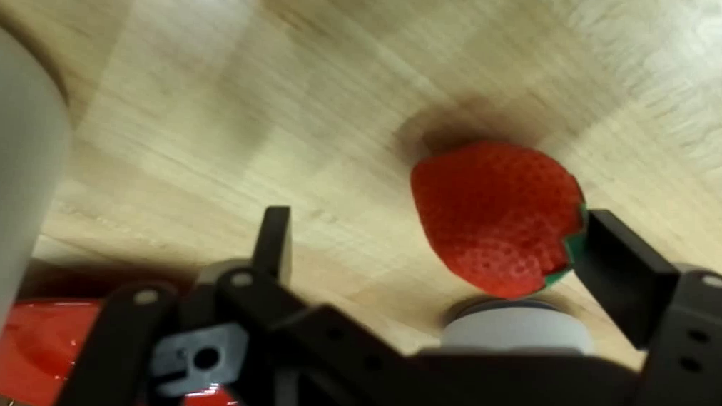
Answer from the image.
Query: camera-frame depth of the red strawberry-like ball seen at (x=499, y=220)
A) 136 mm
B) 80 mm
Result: A
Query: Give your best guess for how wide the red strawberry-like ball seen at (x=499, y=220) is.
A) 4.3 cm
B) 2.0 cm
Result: A
